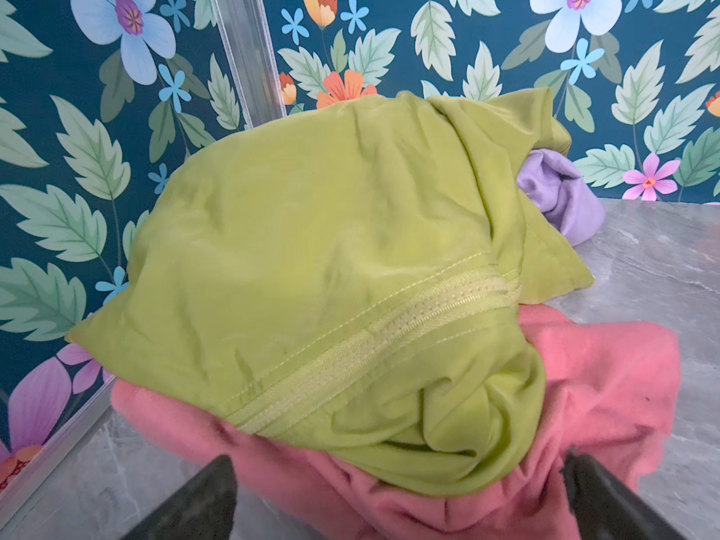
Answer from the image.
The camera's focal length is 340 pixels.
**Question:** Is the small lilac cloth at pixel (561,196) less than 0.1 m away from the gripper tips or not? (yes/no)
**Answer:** no

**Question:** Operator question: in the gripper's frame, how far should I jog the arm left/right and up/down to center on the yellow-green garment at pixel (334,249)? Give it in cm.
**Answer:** 3.4 cm left, then 2.6 cm up

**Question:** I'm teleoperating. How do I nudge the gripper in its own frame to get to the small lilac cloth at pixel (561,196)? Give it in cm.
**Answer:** 12.9 cm right, then 2.4 cm up, then 20.8 cm forward

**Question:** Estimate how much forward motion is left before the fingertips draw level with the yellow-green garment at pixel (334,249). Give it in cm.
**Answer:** about 9.6 cm

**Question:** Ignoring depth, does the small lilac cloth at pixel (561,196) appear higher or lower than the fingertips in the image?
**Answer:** higher

